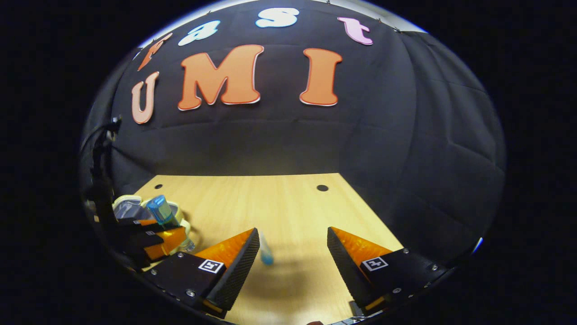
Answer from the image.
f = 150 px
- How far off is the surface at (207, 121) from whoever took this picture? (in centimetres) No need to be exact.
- Maybe 51 centimetres.
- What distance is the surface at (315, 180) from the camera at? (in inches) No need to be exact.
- It's roughly 27 inches from the lens.
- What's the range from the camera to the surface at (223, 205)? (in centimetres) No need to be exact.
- Its depth is about 48 centimetres.
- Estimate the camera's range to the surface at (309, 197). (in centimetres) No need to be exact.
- The surface at (309, 197) sits about 55 centimetres away.
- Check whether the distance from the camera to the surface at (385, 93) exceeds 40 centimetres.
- yes
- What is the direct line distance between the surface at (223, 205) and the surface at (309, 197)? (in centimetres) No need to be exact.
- About 33 centimetres apart.
